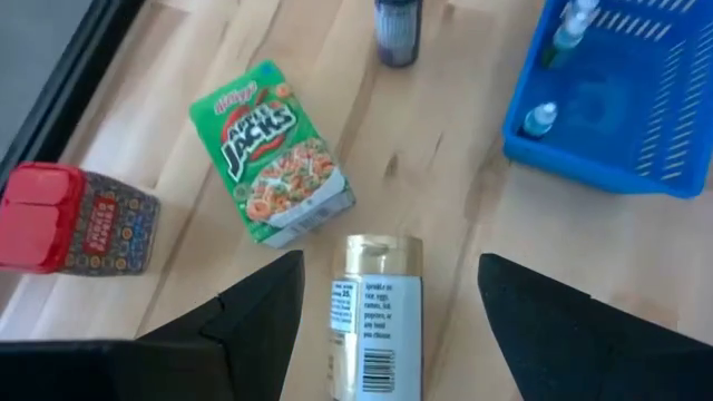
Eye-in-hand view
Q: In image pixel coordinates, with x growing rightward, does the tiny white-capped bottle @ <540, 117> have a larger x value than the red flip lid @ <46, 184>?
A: yes
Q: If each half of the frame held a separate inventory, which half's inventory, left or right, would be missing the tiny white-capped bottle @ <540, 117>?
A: left
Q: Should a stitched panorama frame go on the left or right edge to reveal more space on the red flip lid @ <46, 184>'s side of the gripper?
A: left
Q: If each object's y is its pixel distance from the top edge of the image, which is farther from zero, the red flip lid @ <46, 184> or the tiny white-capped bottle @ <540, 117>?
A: the red flip lid
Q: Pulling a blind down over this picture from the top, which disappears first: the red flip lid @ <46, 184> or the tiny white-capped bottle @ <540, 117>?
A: the tiny white-capped bottle
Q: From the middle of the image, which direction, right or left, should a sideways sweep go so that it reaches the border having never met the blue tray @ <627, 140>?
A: left
